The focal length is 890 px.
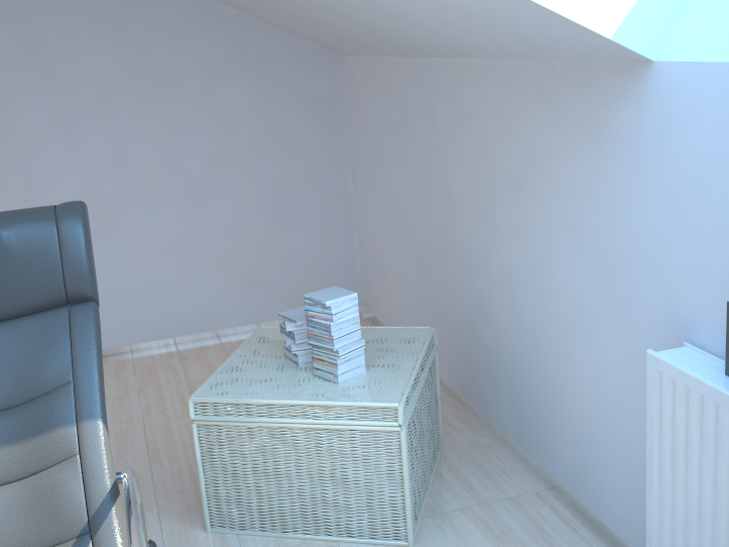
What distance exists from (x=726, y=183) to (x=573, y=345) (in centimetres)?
95

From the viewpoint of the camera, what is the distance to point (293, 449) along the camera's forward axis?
2957 millimetres

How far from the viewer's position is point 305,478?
2.98m

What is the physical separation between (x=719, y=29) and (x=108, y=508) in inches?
74.3

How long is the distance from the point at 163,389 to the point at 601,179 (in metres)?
2.62

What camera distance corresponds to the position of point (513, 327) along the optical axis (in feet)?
11.1

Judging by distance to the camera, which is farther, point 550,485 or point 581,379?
point 550,485

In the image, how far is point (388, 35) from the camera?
359 centimetres

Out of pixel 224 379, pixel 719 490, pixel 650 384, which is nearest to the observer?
pixel 719 490

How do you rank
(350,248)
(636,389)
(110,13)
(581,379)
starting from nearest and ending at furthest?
(636,389), (581,379), (110,13), (350,248)

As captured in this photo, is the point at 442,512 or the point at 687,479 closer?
the point at 687,479

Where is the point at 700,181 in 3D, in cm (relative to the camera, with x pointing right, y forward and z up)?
(81, 221, 22)

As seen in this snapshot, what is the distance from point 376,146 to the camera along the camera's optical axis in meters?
4.64

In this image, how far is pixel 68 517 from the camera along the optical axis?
2.25 metres

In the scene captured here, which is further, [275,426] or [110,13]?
[110,13]

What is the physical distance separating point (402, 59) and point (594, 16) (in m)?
1.89

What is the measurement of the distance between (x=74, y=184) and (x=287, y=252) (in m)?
1.25

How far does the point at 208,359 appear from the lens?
4799 millimetres

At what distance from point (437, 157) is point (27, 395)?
6.84 feet

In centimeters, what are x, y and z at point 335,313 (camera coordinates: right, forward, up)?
(-10, 295, -13)

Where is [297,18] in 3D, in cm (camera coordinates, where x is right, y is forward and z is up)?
(-31, 414, 118)

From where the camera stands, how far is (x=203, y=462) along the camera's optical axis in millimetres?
3069

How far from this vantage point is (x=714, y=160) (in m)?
2.15
